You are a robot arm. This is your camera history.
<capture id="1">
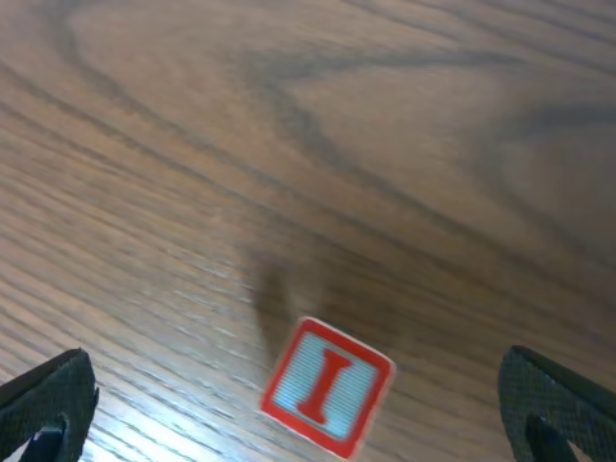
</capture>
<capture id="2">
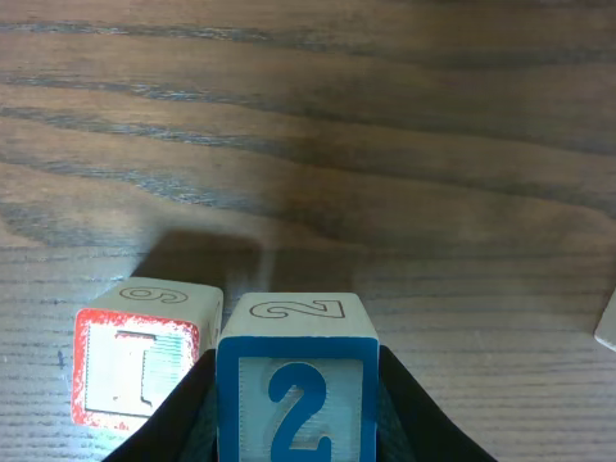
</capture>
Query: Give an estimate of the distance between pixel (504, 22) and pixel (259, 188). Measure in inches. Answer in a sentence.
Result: A straight line from pixel (504, 22) to pixel (259, 188) would be 3.2 in long.
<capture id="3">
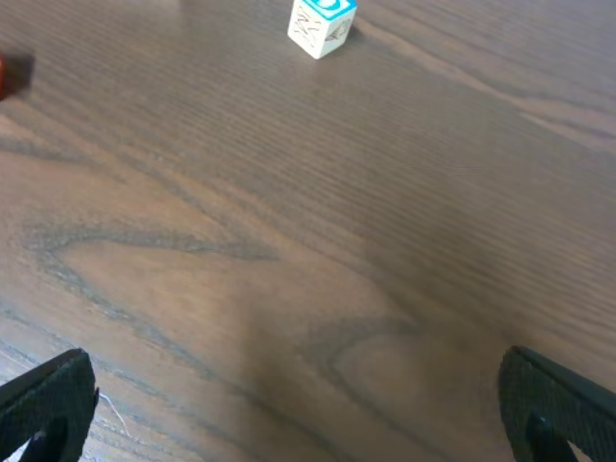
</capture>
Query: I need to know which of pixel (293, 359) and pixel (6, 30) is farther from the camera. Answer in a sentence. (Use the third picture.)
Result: Of pixel (293, 359) and pixel (6, 30), the more remote from the camera is pixel (6, 30).
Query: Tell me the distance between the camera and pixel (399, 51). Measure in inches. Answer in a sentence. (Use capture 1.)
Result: As far as I can tell, pixel (399, 51) is 6.8 in from the camera.
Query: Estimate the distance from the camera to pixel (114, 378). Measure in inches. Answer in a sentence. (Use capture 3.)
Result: The camera is separated from pixel (114, 378) by 6.9 in.
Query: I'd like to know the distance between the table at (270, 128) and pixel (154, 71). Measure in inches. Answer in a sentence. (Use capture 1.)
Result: The 3D distance between the table at (270, 128) and pixel (154, 71) comes to 2.4 in.
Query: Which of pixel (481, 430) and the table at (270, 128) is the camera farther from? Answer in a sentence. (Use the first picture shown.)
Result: Checking pixel (481, 430) against the table at (270, 128), the farther from the camera turns out to be the table at (270, 128).
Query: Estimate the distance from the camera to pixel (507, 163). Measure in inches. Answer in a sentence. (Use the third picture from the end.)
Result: From where the picture was taken, pixel (507, 163) is about 6.2 in away.
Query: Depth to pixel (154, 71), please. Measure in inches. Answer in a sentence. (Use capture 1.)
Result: The range from the camera to pixel (154, 71) is 7.1 in.
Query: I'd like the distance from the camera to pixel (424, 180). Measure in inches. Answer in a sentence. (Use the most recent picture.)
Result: The image puts pixel (424, 180) at a depth of 10.1 in.
